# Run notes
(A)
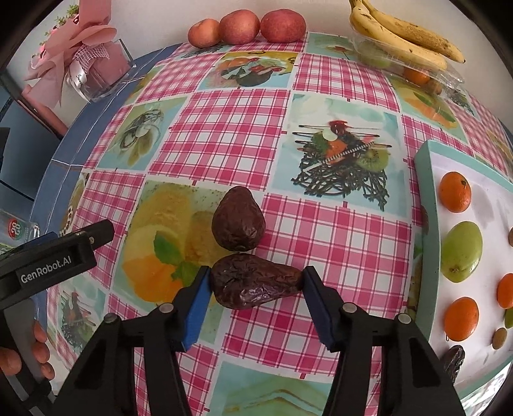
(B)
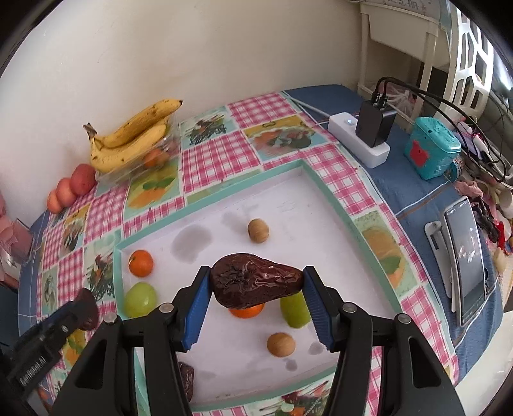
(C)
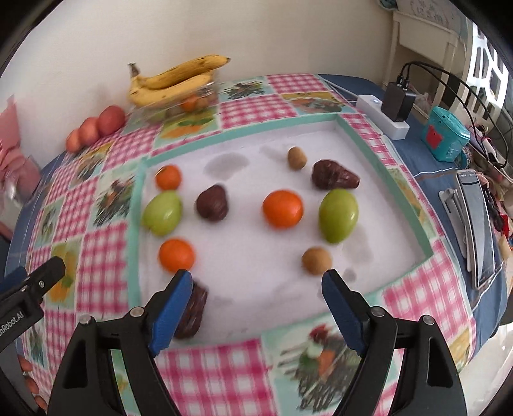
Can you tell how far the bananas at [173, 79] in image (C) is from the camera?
29.8cm
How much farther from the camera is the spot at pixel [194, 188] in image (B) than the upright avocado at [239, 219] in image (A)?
16.5cm
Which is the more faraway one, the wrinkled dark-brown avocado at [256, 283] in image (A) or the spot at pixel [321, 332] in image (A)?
the wrinkled dark-brown avocado at [256, 283] in image (A)
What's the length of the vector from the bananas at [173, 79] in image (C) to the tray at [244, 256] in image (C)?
37.0cm
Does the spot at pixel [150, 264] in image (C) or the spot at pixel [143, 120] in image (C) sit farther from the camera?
the spot at pixel [143, 120] in image (C)
